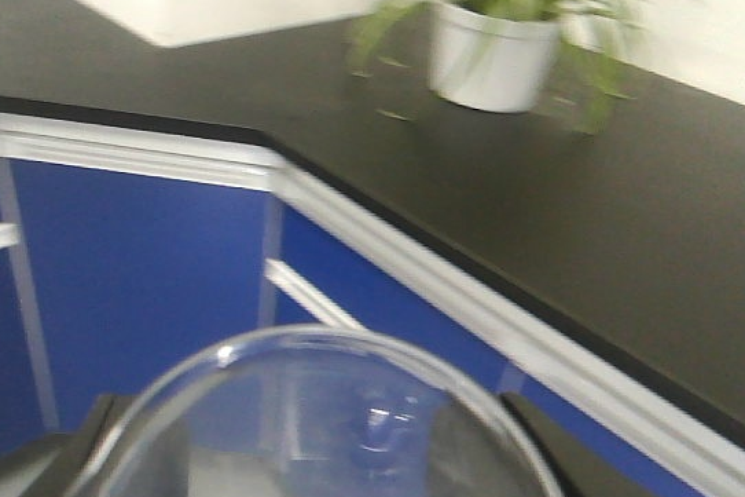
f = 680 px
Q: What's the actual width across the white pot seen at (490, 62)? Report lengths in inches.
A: 6.4 inches.
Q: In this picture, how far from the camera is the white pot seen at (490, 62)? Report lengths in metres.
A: 0.947 metres.
